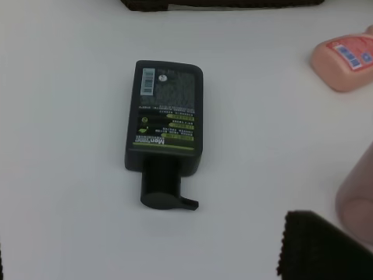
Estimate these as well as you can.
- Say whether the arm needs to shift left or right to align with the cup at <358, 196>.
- Right.
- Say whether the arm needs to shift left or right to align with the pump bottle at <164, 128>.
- Right.
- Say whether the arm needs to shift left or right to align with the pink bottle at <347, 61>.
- Right.
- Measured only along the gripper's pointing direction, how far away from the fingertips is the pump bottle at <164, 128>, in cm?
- The pump bottle at <164, 128> is 25.9 cm ahead.
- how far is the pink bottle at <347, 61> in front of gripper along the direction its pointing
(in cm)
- 32.5 cm or so.
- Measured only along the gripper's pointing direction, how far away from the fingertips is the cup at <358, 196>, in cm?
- Around 20.3 cm forward.
